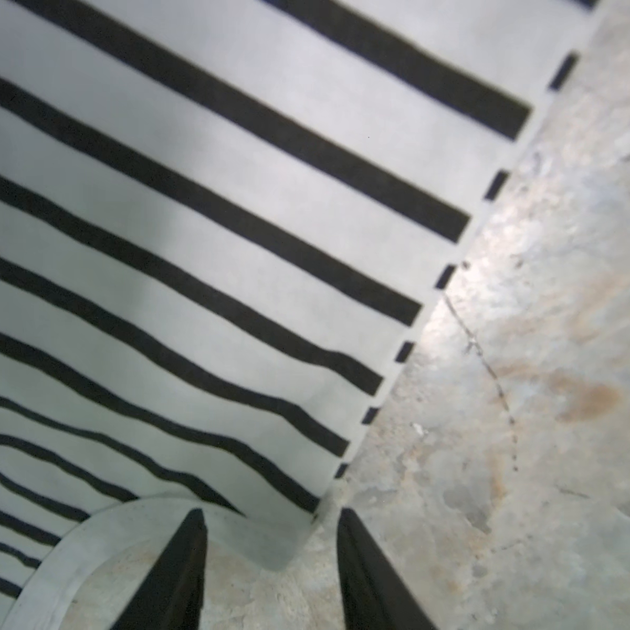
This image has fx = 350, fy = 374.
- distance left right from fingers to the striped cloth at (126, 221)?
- Approximately 3.4 centimeters left.
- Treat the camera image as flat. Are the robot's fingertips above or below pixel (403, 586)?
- The robot's fingertips appear above pixel (403, 586) in the camera image.
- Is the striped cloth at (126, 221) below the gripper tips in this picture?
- No.
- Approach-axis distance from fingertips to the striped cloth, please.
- Roughly 2.1 centimeters.
